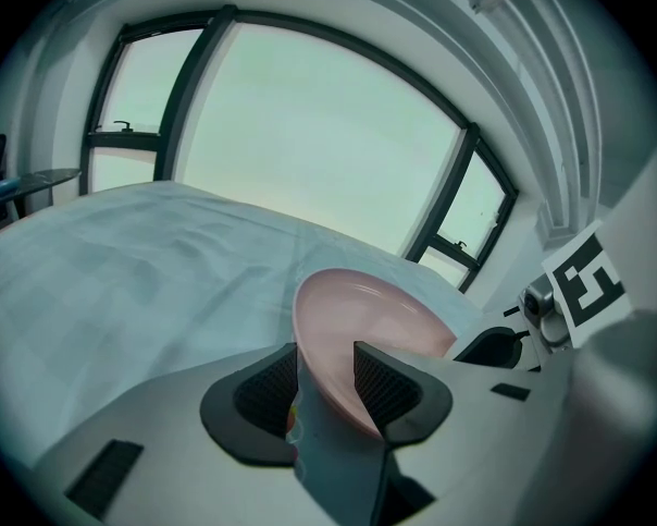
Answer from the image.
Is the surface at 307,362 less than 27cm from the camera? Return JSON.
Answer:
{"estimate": true}
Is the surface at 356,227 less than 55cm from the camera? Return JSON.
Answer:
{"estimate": false}
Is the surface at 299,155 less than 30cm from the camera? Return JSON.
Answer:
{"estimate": false}
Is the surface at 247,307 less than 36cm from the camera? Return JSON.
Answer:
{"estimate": true}
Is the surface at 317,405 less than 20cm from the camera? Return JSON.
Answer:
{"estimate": true}
